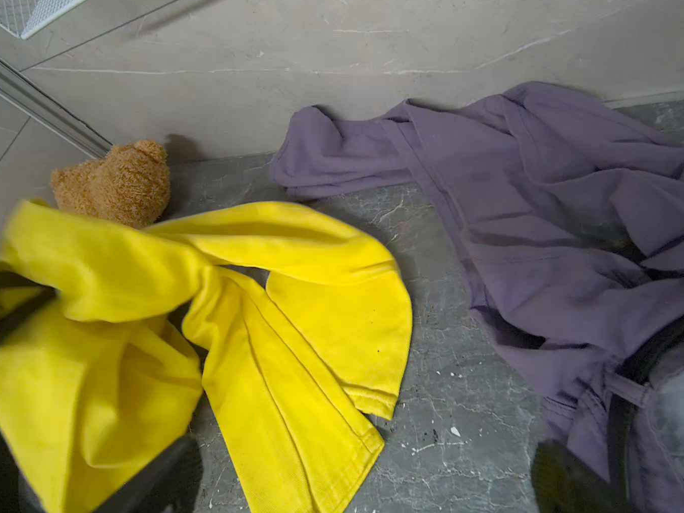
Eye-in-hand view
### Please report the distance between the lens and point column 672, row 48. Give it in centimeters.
30.0

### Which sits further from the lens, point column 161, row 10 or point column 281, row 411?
point column 161, row 10

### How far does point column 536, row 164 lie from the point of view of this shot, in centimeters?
34.1

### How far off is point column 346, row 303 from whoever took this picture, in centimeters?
39.1

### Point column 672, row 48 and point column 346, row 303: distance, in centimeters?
40.3

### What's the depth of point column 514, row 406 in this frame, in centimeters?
28.2

